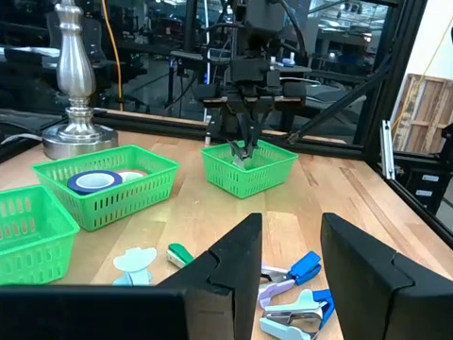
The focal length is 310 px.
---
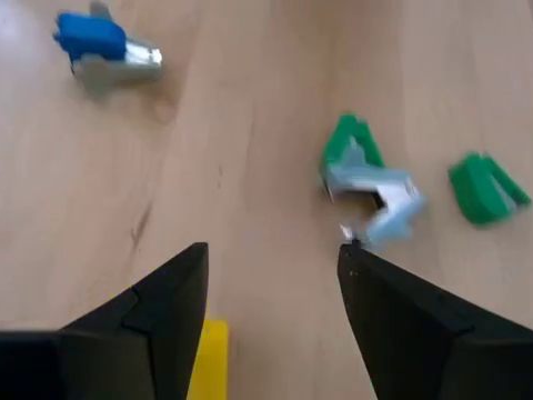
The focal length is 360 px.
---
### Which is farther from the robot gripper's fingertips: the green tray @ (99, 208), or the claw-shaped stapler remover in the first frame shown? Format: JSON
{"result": "green tray"}

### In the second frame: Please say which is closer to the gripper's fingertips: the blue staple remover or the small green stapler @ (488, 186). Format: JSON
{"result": "small green stapler"}

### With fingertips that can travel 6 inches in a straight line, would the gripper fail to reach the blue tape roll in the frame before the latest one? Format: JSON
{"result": true}

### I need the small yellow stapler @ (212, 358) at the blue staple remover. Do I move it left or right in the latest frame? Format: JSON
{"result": "left"}

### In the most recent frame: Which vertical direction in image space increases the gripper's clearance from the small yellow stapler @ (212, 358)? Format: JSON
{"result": "up"}

